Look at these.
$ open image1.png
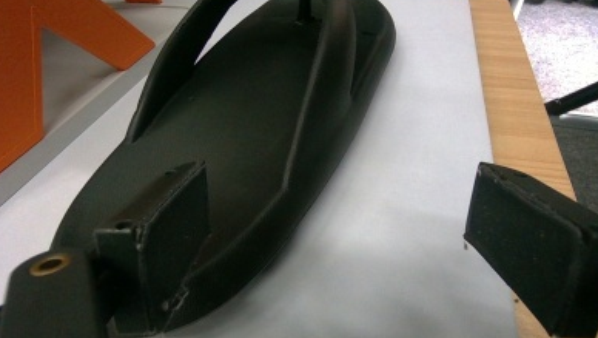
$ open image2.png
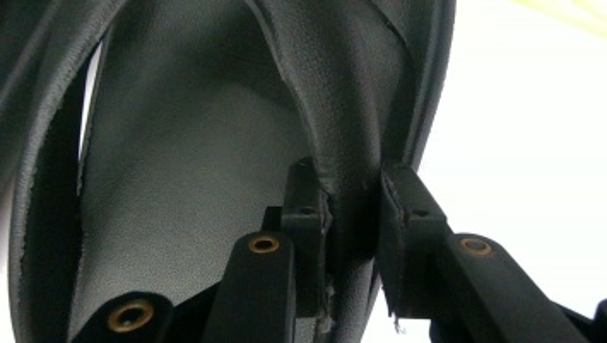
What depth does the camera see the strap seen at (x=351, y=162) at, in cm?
It's about 8.4 cm away.
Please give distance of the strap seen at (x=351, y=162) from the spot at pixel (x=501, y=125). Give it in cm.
Close to 27.4 cm.
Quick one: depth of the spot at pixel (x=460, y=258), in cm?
It's roughly 6.7 cm from the lens.
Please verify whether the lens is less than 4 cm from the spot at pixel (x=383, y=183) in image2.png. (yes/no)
no
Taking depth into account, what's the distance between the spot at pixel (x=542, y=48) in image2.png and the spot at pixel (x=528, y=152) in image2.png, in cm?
About 8.8 cm.
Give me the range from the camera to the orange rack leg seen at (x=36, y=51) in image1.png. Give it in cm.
Depth: 17.2 cm.
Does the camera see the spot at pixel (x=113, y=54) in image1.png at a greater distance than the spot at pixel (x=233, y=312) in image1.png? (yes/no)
yes
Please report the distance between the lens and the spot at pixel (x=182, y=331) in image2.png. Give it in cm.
The camera is 6.1 cm from the spot at pixel (x=182, y=331) in image2.png.
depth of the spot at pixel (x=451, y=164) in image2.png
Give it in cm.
I'd estimate 30.8 cm.
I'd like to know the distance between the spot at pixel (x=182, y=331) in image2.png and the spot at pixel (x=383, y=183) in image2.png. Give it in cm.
approx 5.3 cm
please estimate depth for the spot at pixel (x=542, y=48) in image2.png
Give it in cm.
It's roughly 30.4 cm from the lens.
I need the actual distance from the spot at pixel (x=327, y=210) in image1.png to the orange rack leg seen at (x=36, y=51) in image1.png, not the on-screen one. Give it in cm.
The distance is about 16.9 cm.
